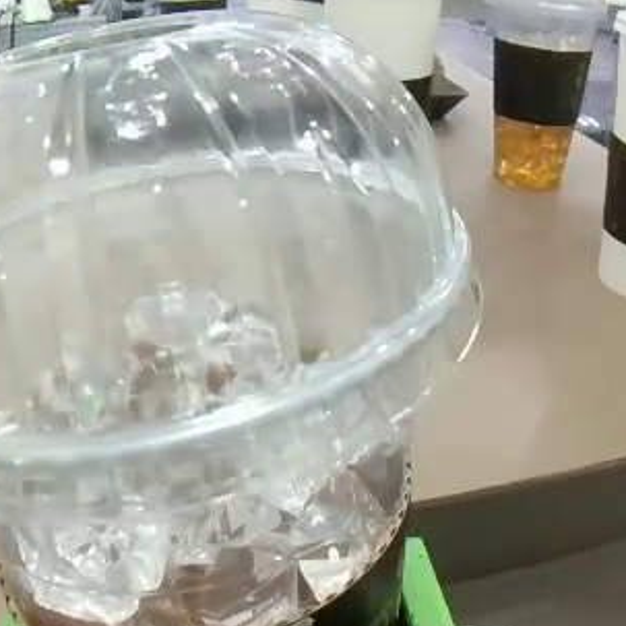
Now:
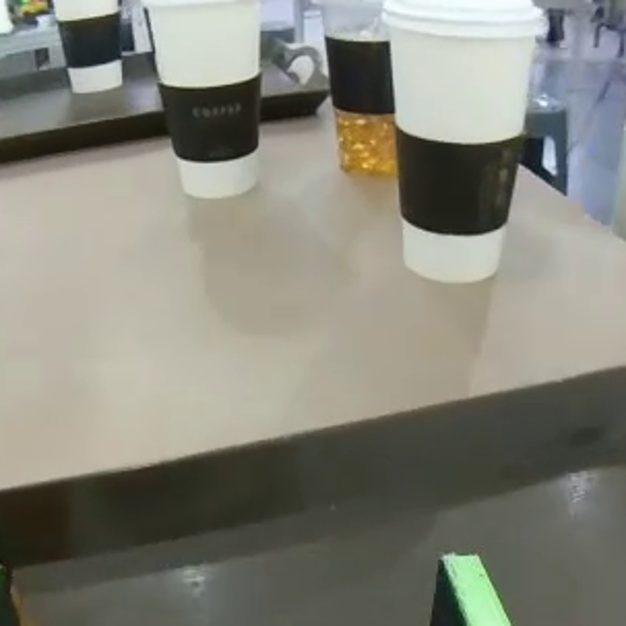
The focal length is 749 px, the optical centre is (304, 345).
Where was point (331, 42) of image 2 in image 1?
[506, 47]
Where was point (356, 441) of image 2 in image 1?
out of view
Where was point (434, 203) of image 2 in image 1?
out of view
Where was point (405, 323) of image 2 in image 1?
[625, 344]
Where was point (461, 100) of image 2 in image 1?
out of view
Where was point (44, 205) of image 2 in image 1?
hidden
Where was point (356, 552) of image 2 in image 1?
out of view
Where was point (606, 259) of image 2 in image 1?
out of view
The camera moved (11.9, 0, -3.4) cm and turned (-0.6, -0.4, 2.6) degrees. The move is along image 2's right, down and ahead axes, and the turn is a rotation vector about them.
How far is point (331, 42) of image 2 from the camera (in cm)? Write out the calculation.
Same point in image 1: (506, 47)
Lens distortion: too large to triangulate
Estimated depth ≈ 53.6 cm
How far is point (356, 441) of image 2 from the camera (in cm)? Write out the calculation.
Same point in image 1: out of view, so can't triangulate
Estimated depth ≈ 29.3 cm
